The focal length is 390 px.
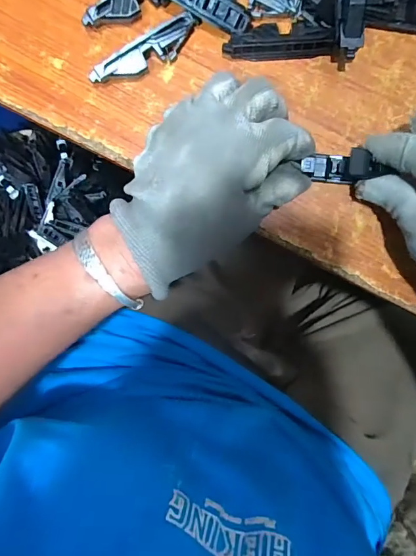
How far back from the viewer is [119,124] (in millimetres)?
274

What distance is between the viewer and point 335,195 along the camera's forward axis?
0.277 m

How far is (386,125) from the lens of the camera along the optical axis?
0.269 m

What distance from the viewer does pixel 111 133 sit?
27.5cm

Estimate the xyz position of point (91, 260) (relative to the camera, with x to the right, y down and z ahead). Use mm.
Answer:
(-69, -11, 236)

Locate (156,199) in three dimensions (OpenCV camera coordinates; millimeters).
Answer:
(-30, -46, 224)

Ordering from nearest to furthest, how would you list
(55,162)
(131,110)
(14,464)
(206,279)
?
1. (14,464)
2. (131,110)
3. (206,279)
4. (55,162)

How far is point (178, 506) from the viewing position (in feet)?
0.761

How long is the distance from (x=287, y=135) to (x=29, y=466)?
0.227 metres

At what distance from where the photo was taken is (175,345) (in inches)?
14.50

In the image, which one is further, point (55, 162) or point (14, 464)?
point (55, 162)

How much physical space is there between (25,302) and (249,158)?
0.524 feet

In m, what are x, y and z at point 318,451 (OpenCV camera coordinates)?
(0.098, 0.151, 0.355)

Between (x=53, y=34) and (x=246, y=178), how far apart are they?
185mm

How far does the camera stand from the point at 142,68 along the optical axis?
0.262 metres

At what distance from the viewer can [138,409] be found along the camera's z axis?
298 millimetres

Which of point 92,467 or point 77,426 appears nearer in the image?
point 92,467

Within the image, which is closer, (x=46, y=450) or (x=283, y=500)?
(x=46, y=450)

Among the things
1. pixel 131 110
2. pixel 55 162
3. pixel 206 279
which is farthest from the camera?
pixel 55 162

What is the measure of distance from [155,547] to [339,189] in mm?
243

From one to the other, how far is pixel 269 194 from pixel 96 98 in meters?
0.143

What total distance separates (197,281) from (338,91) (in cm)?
20.1

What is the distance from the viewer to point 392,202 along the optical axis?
0.792 feet
